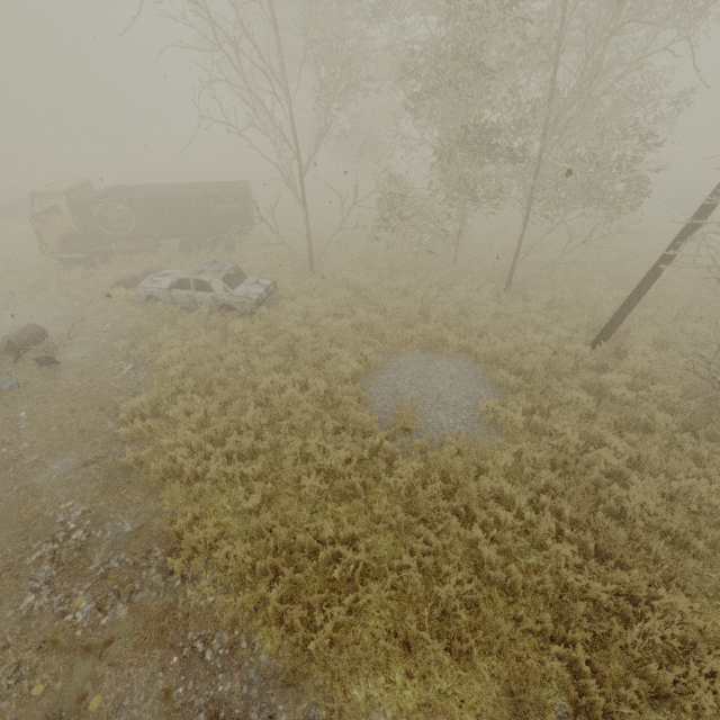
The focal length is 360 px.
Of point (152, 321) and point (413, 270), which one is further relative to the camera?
point (413, 270)

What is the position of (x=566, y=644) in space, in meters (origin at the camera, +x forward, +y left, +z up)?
(4.71, -2.70, -3.72)

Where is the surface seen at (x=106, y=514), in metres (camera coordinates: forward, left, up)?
(6.17, 4.35, -2.65)

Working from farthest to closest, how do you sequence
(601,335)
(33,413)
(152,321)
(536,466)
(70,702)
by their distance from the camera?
(152,321) > (601,335) > (33,413) > (536,466) > (70,702)

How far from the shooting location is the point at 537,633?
4.82 metres

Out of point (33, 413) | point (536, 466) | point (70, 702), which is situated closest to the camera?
point (70, 702)

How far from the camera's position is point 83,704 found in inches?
167

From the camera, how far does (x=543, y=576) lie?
17.0ft

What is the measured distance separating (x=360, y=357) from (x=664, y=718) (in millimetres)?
7519

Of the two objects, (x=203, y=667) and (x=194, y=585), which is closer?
(x=203, y=667)

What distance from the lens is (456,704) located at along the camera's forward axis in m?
4.26

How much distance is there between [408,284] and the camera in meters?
12.6

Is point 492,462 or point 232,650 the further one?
point 492,462

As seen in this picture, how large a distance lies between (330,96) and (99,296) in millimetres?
10364

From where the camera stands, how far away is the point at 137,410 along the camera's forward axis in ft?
26.4

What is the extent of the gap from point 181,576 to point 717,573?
8.07 m

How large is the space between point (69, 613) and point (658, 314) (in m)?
15.5

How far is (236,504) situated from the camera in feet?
20.8

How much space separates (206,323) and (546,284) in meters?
10.9

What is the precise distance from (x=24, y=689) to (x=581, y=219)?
82.2ft

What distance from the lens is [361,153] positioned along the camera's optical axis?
52.6ft

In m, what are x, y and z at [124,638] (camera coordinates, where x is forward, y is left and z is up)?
(4.77, 3.12, -3.69)

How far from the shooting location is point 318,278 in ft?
43.5
